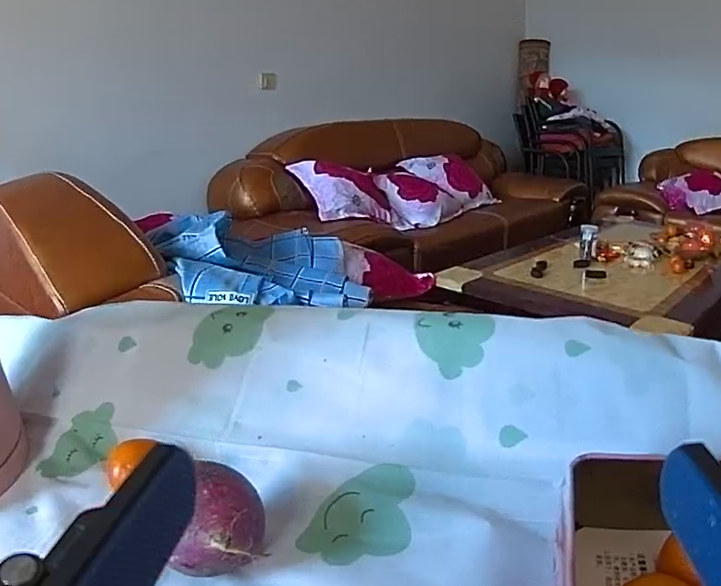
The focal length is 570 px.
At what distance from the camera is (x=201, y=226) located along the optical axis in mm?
1369

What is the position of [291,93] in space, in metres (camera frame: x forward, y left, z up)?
(2.889, 0.391, 1.067)

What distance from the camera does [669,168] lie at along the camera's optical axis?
10.878 feet

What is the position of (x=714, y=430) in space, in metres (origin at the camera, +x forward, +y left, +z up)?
(0.239, -0.177, -0.071)

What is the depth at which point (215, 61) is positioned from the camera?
2.548 metres

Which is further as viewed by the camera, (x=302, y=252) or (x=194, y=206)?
(x=194, y=206)

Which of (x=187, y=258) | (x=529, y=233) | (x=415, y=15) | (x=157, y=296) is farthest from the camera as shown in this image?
(x=415, y=15)

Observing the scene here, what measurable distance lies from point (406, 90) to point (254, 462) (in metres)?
3.489

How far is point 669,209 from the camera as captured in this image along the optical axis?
2.900m

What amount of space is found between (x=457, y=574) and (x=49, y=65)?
8.198 feet

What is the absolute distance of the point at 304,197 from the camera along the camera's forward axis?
2.473 m

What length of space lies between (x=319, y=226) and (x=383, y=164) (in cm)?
91.2

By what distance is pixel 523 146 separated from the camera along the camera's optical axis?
159.38 inches

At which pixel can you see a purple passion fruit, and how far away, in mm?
[223, 517], 206 mm

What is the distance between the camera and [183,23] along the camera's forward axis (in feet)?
7.808

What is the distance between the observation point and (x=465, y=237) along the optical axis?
2480 millimetres

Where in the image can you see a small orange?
(129, 459)

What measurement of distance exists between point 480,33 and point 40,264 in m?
3.716
